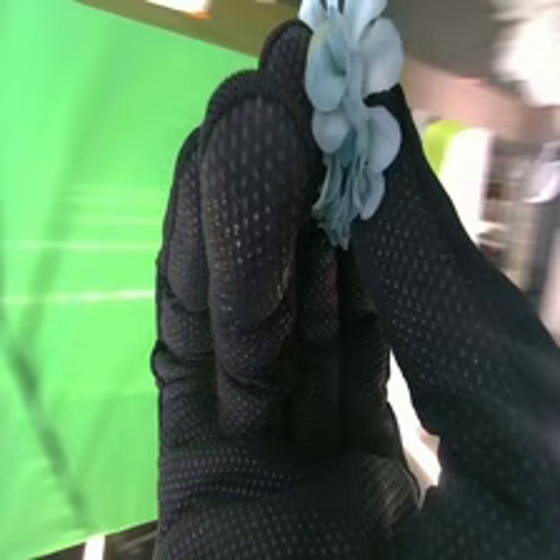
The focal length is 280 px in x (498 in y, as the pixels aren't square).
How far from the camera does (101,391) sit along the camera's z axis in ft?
3.128

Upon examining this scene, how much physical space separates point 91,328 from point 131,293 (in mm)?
135

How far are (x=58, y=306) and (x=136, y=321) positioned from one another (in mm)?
221

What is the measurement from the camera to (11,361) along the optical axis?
85.6 cm

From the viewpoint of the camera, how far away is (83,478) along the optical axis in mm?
968

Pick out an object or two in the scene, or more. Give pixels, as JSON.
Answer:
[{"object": "pale blue flower", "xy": [356, 106]}]

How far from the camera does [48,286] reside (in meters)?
0.865

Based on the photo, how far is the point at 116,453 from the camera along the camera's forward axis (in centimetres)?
100.3

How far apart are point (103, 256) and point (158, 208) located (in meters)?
0.190

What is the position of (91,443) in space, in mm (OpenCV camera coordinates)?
(-658, 320, 963)

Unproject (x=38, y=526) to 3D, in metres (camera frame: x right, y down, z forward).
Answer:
(-0.814, 0.466, 0.936)

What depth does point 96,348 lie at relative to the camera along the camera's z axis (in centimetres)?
93.1

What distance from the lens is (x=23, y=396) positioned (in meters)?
0.874

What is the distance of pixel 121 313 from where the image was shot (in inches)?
37.33

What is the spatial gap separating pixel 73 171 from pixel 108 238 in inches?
5.67
